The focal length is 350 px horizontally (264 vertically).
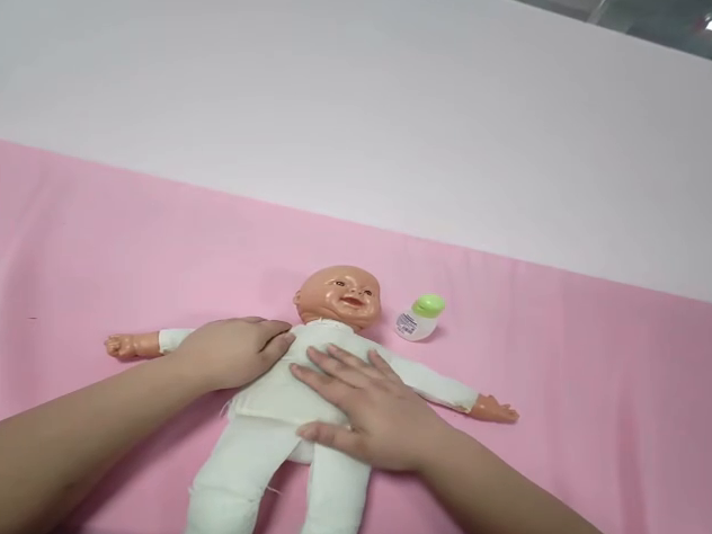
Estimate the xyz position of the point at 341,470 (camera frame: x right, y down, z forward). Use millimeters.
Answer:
(-12, 234, 270)

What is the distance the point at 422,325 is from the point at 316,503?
1.074ft

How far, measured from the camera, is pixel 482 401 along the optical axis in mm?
431

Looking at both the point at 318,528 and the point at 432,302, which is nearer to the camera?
the point at 318,528

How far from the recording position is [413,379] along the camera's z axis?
426mm

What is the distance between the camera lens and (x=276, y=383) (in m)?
0.338

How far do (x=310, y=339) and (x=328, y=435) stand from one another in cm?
15.3

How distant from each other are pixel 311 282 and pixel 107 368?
27.5 centimetres

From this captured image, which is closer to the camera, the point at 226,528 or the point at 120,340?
the point at 226,528

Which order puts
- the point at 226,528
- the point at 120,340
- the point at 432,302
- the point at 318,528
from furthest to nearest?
1. the point at 432,302
2. the point at 120,340
3. the point at 318,528
4. the point at 226,528

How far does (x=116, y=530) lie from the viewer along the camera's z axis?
225 millimetres

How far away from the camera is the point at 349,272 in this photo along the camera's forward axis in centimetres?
46.9

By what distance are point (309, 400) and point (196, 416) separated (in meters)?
0.130

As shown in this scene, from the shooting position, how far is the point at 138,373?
11.35 inches

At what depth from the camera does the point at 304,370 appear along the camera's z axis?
340 mm

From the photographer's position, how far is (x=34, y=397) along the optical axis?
0.308 m

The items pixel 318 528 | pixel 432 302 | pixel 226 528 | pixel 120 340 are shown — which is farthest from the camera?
pixel 432 302

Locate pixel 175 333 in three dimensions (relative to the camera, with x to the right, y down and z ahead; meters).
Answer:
(-0.210, 0.101, 0.386)

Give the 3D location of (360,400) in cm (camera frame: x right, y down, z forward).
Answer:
(0.5, 16.2, 30.2)

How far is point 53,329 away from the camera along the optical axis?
1.290ft

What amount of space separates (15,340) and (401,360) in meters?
0.463

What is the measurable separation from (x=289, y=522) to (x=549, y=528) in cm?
21.6
